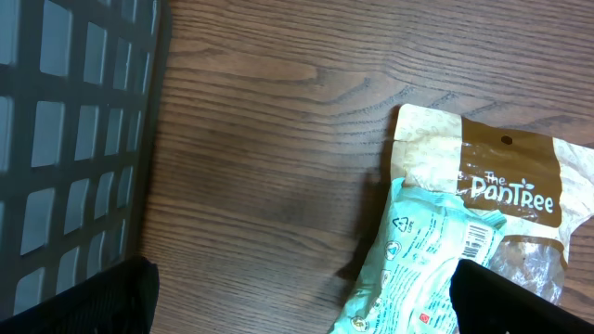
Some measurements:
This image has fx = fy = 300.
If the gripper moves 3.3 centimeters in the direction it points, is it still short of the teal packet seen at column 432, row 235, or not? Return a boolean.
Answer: True
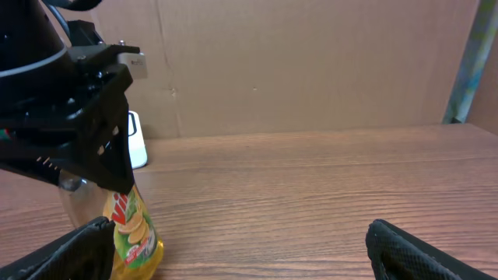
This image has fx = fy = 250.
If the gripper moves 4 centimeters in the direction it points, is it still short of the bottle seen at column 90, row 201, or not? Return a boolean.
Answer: True
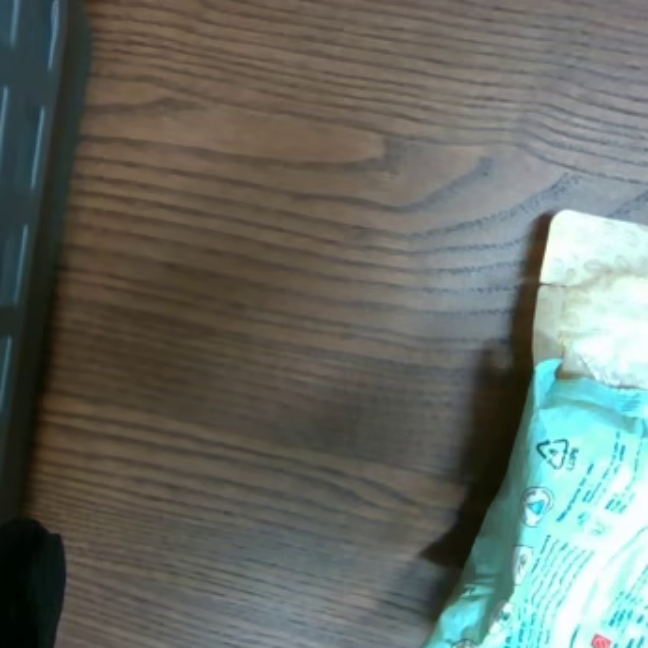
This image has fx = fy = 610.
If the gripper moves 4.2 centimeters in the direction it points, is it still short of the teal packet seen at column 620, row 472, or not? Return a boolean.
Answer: True
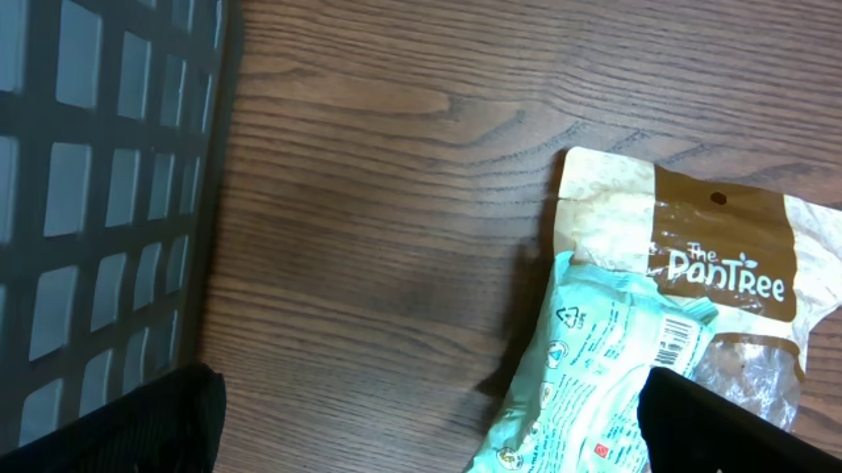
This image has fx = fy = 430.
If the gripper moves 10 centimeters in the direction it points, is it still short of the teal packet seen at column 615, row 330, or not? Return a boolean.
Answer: False
